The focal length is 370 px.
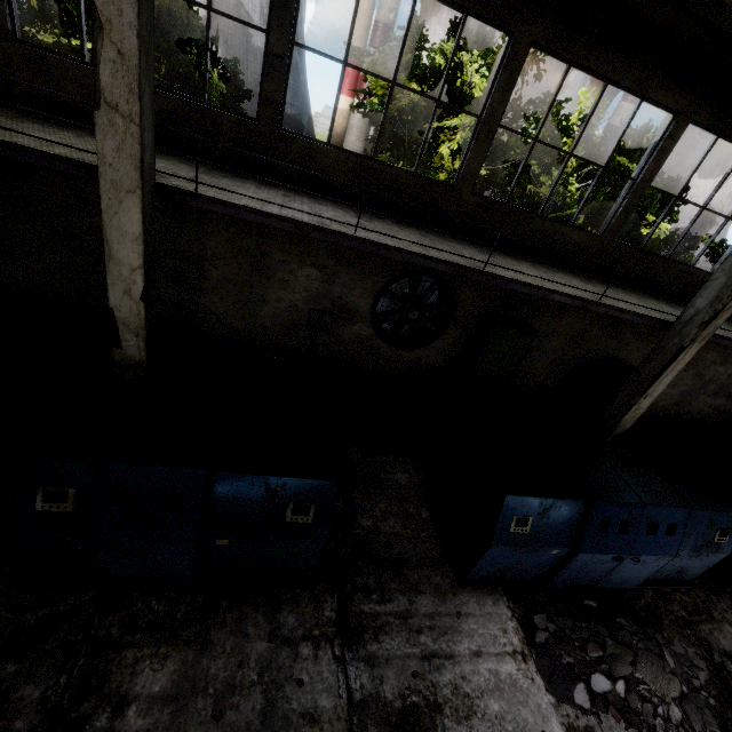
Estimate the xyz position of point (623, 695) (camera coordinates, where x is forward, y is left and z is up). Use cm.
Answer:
(502, -354, -453)

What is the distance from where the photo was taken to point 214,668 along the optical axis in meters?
4.11

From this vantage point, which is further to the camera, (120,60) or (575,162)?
(575,162)

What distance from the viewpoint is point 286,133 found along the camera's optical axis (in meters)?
6.86

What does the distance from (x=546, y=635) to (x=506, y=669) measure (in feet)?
3.22

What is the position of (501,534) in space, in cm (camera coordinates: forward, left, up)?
(534, -198, -246)

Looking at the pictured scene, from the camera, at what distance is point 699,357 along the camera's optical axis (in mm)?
11719

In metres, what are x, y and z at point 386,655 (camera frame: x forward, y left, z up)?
(4.70, -0.26, -3.72)

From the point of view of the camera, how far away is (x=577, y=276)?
8867 millimetres

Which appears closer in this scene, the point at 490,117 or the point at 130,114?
the point at 130,114

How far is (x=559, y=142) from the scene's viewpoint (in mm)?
15938

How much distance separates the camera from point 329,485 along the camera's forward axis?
14.9 ft

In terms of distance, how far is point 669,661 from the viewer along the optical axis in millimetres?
5266

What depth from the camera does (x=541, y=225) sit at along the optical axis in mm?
8555

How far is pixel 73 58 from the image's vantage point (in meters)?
5.96

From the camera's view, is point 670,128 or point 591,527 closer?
point 591,527

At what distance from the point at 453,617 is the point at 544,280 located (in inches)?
238

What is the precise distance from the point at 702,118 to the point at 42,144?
39.1 ft

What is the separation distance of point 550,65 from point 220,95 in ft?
245

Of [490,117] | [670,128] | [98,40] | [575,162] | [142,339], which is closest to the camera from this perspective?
[98,40]

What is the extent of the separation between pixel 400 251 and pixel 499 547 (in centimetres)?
475

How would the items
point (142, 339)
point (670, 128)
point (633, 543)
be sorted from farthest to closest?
1. point (670, 128)
2. point (633, 543)
3. point (142, 339)

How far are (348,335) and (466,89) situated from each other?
12.2m
